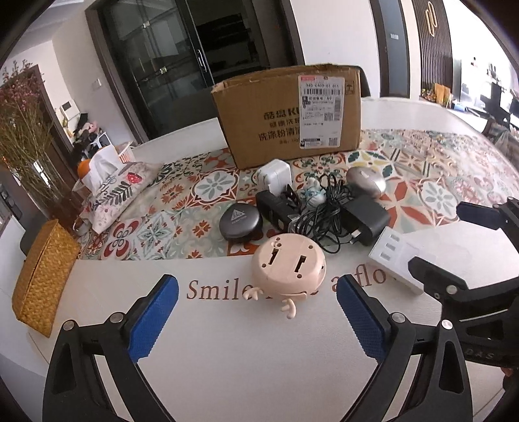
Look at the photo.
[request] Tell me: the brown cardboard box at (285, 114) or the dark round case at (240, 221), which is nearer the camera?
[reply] the dark round case
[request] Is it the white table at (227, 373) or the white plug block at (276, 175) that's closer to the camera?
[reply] the white table
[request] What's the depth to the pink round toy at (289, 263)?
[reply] 174 mm
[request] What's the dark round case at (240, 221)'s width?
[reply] 53 mm
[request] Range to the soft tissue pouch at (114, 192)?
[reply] 346 mm
